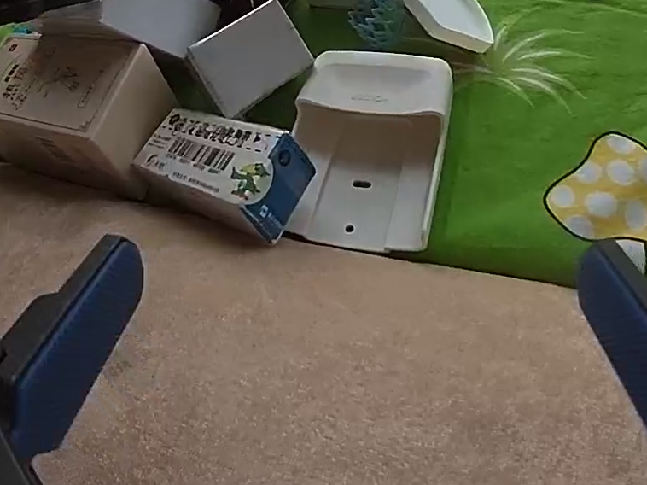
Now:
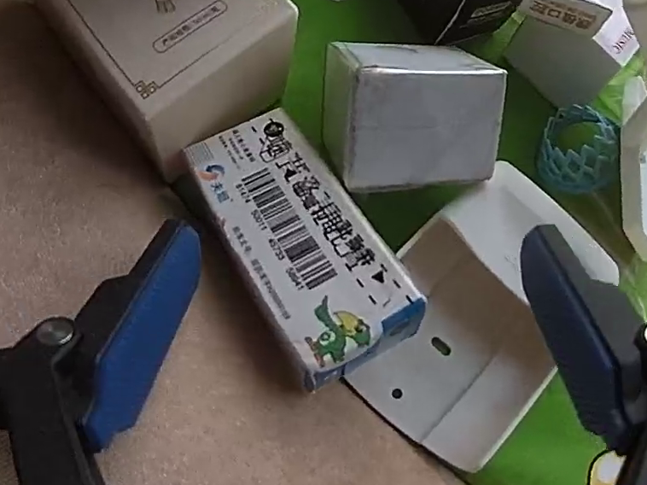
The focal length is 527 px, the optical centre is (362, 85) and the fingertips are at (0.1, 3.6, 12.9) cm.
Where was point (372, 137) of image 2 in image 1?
[221, 81]
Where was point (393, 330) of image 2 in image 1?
[280, 159]
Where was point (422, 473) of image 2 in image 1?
[395, 269]
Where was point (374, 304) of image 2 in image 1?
[260, 152]
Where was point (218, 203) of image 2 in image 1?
[161, 169]
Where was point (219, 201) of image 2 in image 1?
[160, 168]
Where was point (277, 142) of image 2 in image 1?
[178, 122]
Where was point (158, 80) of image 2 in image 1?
[88, 119]
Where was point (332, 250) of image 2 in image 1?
[227, 145]
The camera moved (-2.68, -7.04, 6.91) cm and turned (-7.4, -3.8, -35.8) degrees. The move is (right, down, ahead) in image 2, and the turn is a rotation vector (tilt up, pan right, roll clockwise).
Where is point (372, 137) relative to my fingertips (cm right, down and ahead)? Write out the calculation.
Match in image 1: (221, 81)
Lens distortion: small
Without the rotation = (221, 81) rotated by (7.4, 3.8, 35.8) degrees = (303, -55)
Parallax in y = -55 − 137 = -192 px
Pixels from centre = -55 − 85 = -140 px
Depth = (focal length × move down − pixels from centre × move ahead) / parallax = (527 × (-7.04) − (-140) × 6.91) / (-192) = (-3710.08 − (-967.4)) / (-192) = -2742.68 / (-192) = 14.3 cm
Right of the camera = (x − centre x) × depth / focal length = (372 − 362) × 14.3 / 527 = 0.3 cm
Down from the camera = (y − centre y) × depth / focal length = (137 − 85) × 14.3 / 527 = 1.4 cm
From the fingertips = (right, down, depth) − fingertips = (0.3, 1.4, 14.3) − (0.1, 3.6, 12.9) = (0.2, -2.2, 1.4) cm
Would the fingertips close on that exact spot? no
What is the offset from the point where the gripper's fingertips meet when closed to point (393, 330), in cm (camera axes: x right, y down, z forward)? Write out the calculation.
Match in image 1: (280, 159)
Lens distortion: noticeable, but triangulation still works here
Without the rotation = (280, 159) rotated by (7.4, 3.8, 35.8) degrees = (307, 44)
Parallax in y = 44 − 330 = -286 px
Pixels from centre = 44 − 85 = -41 px
Depth = (focal length × move down − pixels from centre × move ahead) / parallax = (527 × (-7.04) − (-41) × 6.91) / (-286) = (-3710.08 − (-283.31)) / (-286) = -3426.77 / (-286) = 12.0 cm
Right of the camera ≈ 0.8 cm
Down from the camera ≈ 6.1 cm
From the fingertips = (right, down, depth) − fingertips = (0.8, 6.1, 12.0) − (0.1, 3.6, 12.9) = (0.7, 2.5, -0.9) cm
Would the fingertips close on that exact spot? no
